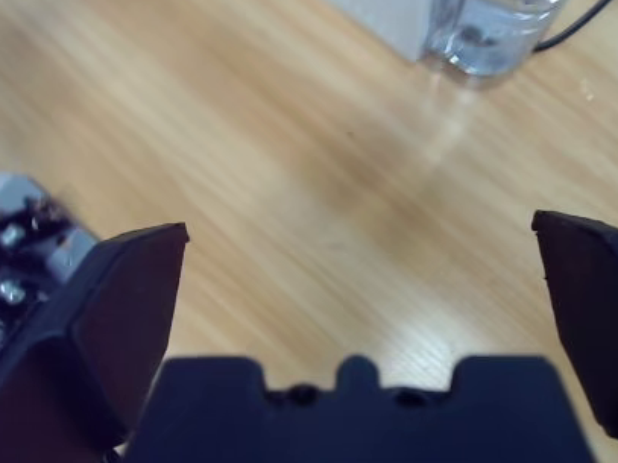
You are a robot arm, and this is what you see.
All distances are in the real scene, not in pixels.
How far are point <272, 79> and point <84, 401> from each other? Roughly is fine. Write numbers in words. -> thirteen inches
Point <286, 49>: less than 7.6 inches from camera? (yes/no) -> no
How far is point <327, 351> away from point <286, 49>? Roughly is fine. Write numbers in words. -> ten inches
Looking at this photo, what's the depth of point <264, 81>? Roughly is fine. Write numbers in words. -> fifteen inches
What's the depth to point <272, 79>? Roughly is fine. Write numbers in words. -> fifteen inches
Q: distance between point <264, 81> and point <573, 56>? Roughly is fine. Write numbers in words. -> ten inches
